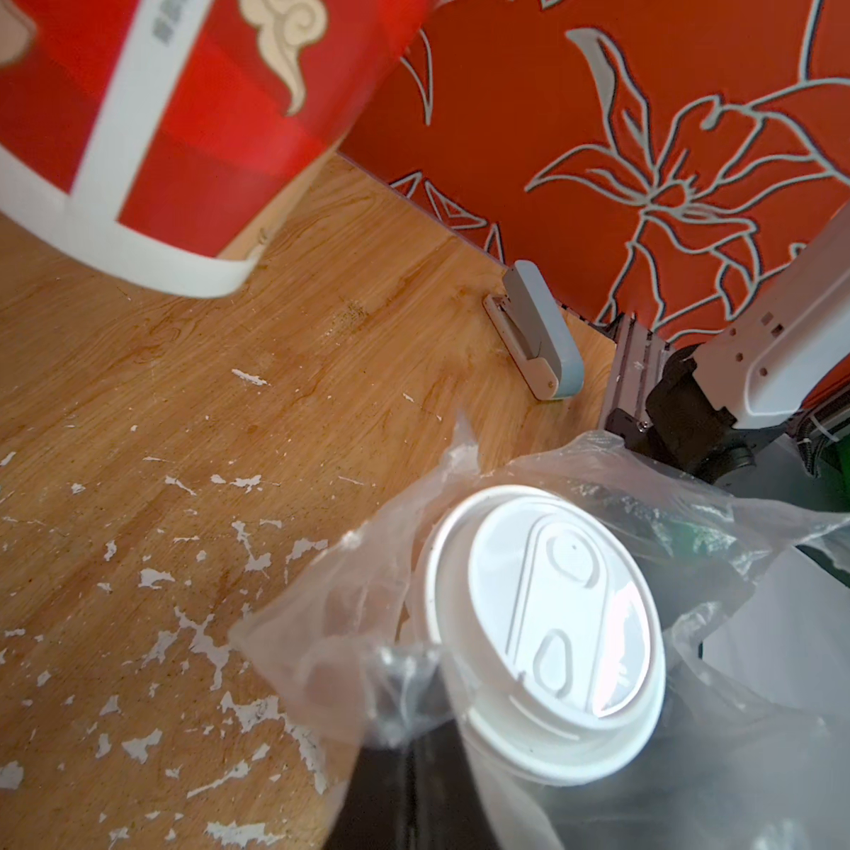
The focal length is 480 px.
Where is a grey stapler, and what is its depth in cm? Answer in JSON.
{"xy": [537, 331], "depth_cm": 51.0}
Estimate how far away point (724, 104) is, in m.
0.525
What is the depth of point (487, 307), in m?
0.568
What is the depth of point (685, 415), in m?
0.407
